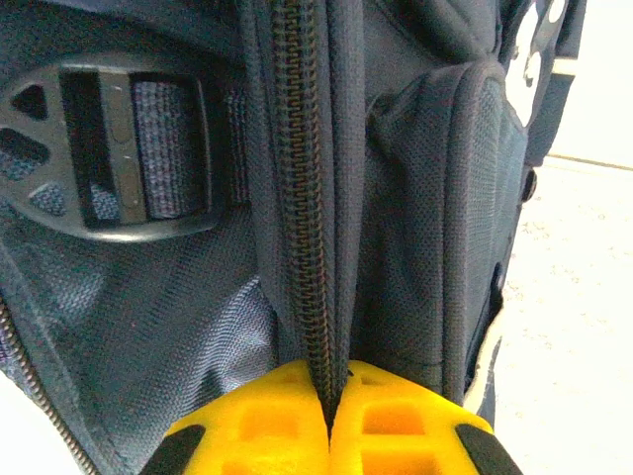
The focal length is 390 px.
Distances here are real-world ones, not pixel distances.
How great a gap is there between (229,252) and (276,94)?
39 millimetres

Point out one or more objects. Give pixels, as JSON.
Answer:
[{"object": "dark strap buckle", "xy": [109, 148]}]

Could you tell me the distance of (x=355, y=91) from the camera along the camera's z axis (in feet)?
0.224

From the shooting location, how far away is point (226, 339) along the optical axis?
0.093 meters

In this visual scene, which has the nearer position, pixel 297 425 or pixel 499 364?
pixel 297 425

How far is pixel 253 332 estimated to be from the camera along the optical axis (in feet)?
0.317

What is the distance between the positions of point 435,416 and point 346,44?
0.064m

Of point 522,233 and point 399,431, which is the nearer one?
point 399,431

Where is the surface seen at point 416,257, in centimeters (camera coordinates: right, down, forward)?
(2.1, 0.4, 8.7)

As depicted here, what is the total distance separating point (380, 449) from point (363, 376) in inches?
0.92

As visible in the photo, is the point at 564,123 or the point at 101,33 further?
the point at 564,123

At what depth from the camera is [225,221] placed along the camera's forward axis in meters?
0.088

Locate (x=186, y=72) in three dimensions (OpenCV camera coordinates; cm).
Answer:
(-2.5, -3.0, 7.1)

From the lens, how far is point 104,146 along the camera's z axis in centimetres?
6.9

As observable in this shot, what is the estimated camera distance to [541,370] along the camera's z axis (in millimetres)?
578

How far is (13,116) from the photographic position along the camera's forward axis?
0.062 m

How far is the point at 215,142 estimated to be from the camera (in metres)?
0.078
